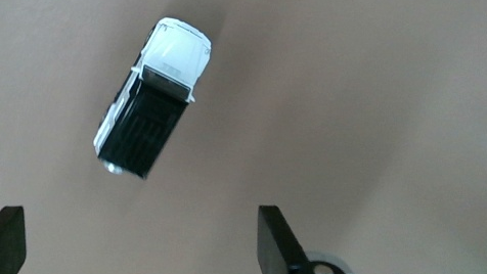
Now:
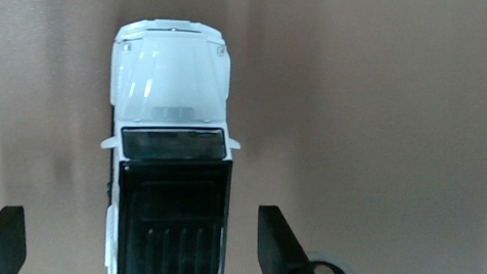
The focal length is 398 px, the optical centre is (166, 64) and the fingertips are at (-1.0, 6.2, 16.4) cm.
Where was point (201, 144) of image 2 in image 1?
[177, 90]
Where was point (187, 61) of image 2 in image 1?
[189, 49]
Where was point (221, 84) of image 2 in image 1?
[199, 67]
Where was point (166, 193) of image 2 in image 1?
[153, 102]
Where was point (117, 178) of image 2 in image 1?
[129, 85]
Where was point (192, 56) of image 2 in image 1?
[192, 48]
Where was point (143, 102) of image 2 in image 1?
[159, 58]
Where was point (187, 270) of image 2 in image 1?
[144, 144]
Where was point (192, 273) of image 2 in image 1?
[146, 146]
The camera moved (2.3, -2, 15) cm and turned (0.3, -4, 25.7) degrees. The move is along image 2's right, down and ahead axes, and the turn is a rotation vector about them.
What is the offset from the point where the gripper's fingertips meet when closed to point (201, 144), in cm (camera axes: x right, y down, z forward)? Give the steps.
In image 1: (177, 90)
Lens distortion: small
With the camera's turn undone = (177, 90) rotated by (-0.3, 4, -25.7) degrees = (215, 79)
Parallax in y = 79 − 144 = -65 px
Pixels from centre = 79 − 64 = 15 px
Depth = (focal length × move down − pixels from centre × move ahead) / parallax = (398 × (-2) − 15 × 15) / (-65) = (-796 − 225) / (-65) = -1021 / (-65) = 15.7 cm
Right of the camera = (x − centre x) × depth / focal length = (201 − 166) × 15.7 / 398 = 1.4 cm
Down from the camera = (y − centre y) × depth / focal length = (144 − 64) × 15.7 / 398 = 3.2 cm
From the fingertips = (right, down, depth) − fingertips = (1.4, 3.2, 15.7) − (-1.0, 6.2, 16.4) = (2.4, -3.0, -0.7) cm
Would closing now pinch that exact spot? no
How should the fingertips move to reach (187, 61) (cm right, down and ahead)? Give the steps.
In image 1: (189, 49)
Lens distortion: small
With the camera's turn undone = (189, 49) rotated by (-0.3, 4, -25.7) degrees = (208, 36)
Parallax in y = 36 − 61 = -25 px
Pixels from centre = 36 − 64 = -28 px
Depth = (focal length × move down − pixels from centre × move ahead) / parallax = (398 × (-2) − (-28) × 15) / (-25) = (-796 − (-420)) / (-25) = -376 / (-25) = 15.0 cm
Right of the camera = (x − centre x) × depth / focal length = (187 − 166) × 15.0 / 398 = 0.8 cm
Down from the camera = (y − centre y) × depth / focal length = (61 − 64) × 15.0 / 398 = -0.1 cm
From the fingertips = (right, down, depth) − fingertips = (0.8, -0.1, 15.0) − (-1.0, 6.2, 16.4) = (1.8, -6.3, -1.4) cm
Would closing now pinch that exact spot? no
